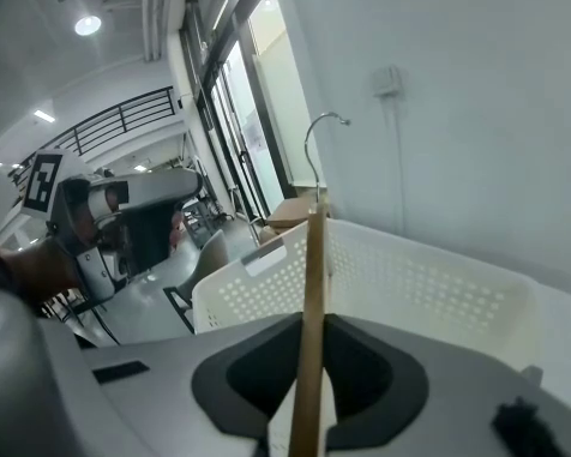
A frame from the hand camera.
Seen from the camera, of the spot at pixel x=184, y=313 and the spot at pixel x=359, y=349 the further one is the spot at pixel x=184, y=313.
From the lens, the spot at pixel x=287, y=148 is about 1.593 meters away.
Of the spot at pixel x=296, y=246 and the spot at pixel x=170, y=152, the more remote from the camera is the spot at pixel x=170, y=152.
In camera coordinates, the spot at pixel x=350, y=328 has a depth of 0.082 meters.
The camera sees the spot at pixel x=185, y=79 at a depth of 3.013 meters.
